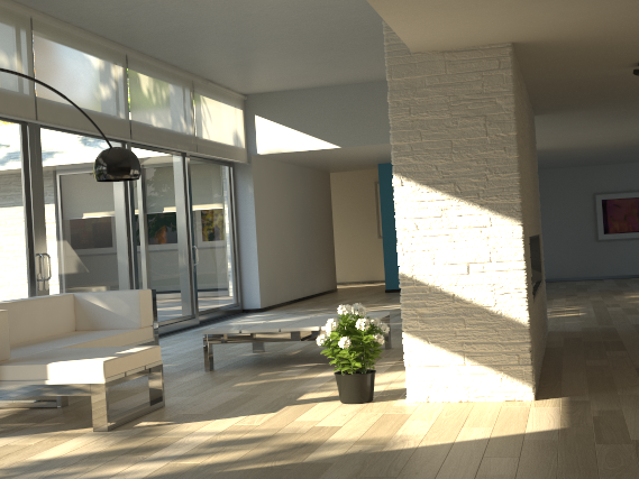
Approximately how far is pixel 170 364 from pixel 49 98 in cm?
254

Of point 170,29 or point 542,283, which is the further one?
point 170,29

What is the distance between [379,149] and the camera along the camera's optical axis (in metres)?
14.3

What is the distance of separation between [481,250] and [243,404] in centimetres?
166

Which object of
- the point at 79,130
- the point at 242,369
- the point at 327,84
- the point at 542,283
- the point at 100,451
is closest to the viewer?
the point at 100,451

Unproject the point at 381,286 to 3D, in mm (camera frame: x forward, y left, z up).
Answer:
(19286, -1189, -908)

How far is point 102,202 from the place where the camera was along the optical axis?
9.59 metres

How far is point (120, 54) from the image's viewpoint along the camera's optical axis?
10018mm

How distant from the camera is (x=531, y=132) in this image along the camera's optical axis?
25.8ft

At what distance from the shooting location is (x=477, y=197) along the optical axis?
5.49 meters

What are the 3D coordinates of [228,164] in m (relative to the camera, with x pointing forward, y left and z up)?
(13.82, 1.27, 1.05)

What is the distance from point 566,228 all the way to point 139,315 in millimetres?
11434

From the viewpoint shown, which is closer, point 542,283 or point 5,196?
point 5,196

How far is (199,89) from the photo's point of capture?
1217cm

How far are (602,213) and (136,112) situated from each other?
31.5 ft

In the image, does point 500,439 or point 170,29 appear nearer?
point 500,439

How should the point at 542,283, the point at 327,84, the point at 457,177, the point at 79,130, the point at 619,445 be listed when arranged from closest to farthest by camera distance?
1. the point at 619,445
2. the point at 457,177
3. the point at 542,283
4. the point at 79,130
5. the point at 327,84

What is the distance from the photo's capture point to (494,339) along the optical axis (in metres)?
5.48

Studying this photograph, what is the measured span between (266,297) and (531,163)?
7.15 meters

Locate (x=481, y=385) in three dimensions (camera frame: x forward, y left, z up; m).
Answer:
(5.50, -0.88, -0.80)

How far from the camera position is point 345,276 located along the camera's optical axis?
69.0 feet

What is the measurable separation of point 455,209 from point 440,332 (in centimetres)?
69

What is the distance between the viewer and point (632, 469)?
381cm
